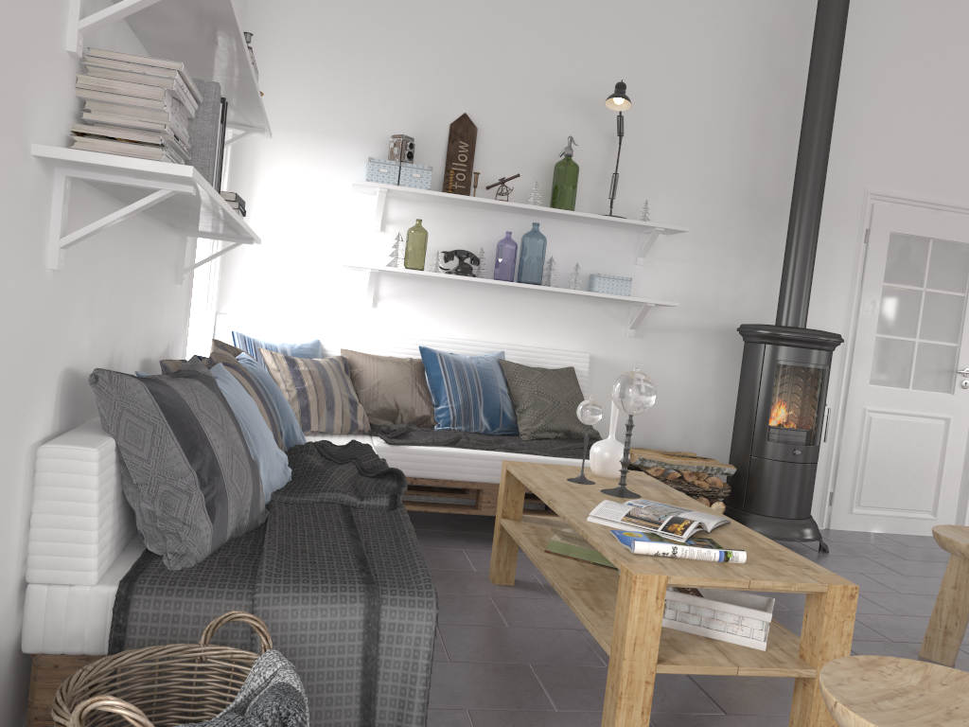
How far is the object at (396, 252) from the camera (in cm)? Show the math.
Edge pixels: (399, 231), (388, 266)
Physical size: about 19.2 cm
Size in pixels = sqrt((399 - 388)^2 + (266 - 231)^2) = 37 px
Focal length: about 840 px
Distance = focal length * physical size / size in pixels = 840 * 19.2 / 37 = 435.9 cm
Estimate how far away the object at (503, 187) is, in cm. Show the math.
Edge pixels: (485, 189), (520, 174)
Physical size: about 20.0 cm
Size in pixels = sqrt((520 - 485)^2 + (189 - 174)^2) = 38 px
Distance = focal length * physical size / size in pixels = 840 * 20.0 / 38 = 442.1 cm
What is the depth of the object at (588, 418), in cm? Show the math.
Edge pixels: (591, 398), (581, 484)
Physical size: about 31.9 cm
Size in pixels = sqrt((591 - 581)^2 + (484 - 398)^2) = 87 px
Distance = focal length * physical size / size in pixels = 840 * 31.9 / 87 = 308.0 cm
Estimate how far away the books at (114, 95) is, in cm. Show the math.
Edge pixels: (76, 83), (190, 117)
Physical size: about 25.9 cm
Size in pixels = sqrt((190 - 76)^2 + (117 - 83)^2) = 119 px
Distance = focal length * physical size / size in pixels = 840 * 25.9 / 119 = 182.8 cm
